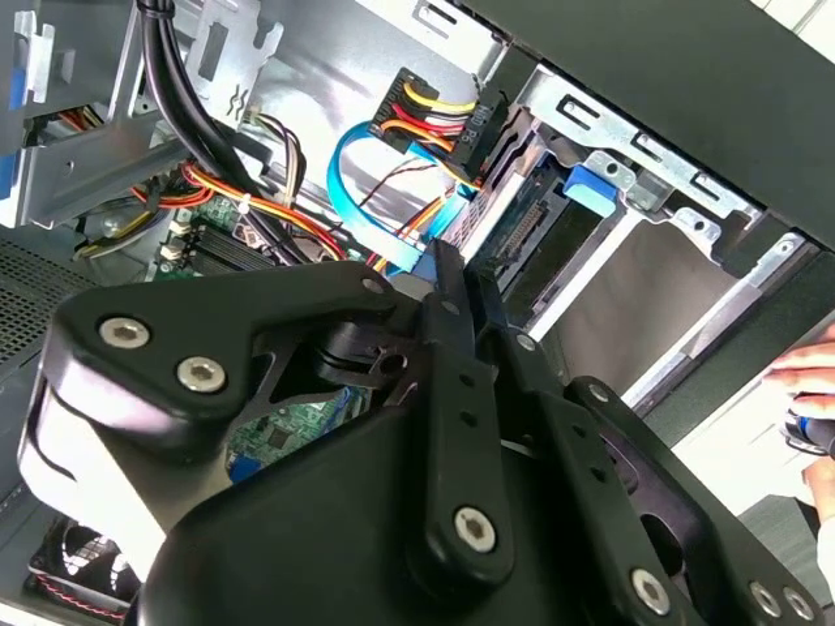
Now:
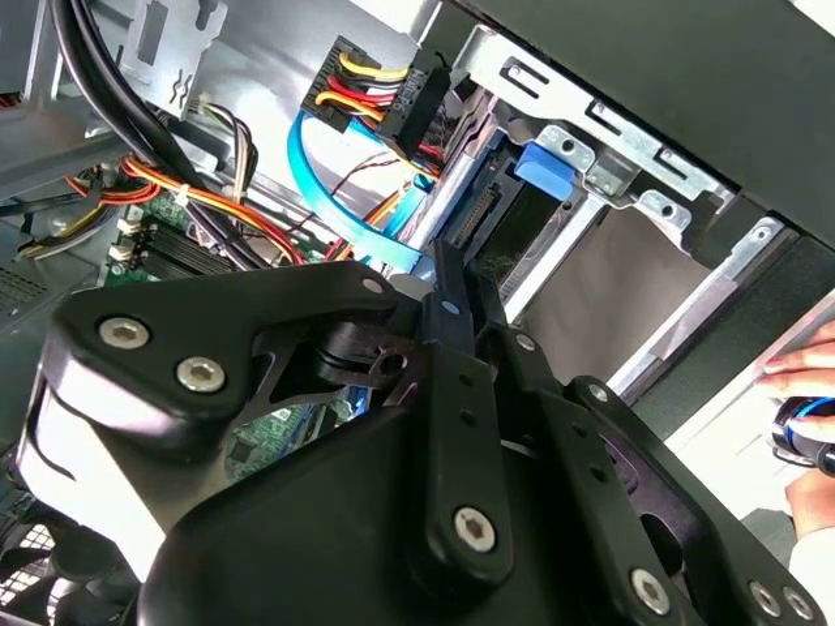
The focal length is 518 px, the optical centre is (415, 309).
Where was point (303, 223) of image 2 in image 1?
[341, 224]
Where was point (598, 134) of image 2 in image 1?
[641, 161]
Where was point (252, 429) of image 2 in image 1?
[288, 417]
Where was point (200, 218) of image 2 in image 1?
[255, 223]
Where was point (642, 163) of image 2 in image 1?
[679, 186]
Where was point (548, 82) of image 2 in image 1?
[599, 117]
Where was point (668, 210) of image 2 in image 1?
[700, 225]
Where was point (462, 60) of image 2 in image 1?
[522, 97]
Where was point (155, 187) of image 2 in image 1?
[209, 192]
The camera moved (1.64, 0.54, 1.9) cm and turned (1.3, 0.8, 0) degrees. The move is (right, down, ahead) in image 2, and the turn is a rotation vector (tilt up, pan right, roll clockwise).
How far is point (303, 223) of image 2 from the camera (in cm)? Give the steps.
Match in image 1: (341, 224)
Lens distortion: small
Without the rotation = (341, 224) rotated by (-1.3, -0.8, 0) degrees = (334, 236)
Disparity in x = 334 - 303 = 31 px
Pixels from centre = 334 - 415 = -81 px
Depth = (focal length * move right - pixels from centre * move ahead) / disparity = (518 * 1.64 - (-81) * 1.9) / 31 = (849.52 - (-153.9)) / 31 = 1003.42 / 31 = 32.4 cm
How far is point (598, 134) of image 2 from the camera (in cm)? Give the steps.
Match in image 1: (641, 161)
Lens distortion: small
Without the rotation = (641, 161) rotated by (-1.3, -0.8, 0) degrees = (631, 174)
Disparity in y = 174 - 134 = 40 px
Pixels from centre = 174 - 309 = -135 px
Depth = (focal length * move down - pixels from centre * move ahead) / disparity = (518 * 0.54 - (-135) * 1.9) / 40 = (279.72 - (-256.5)) / 40 = 536.22 / 40 = 13.4 cm
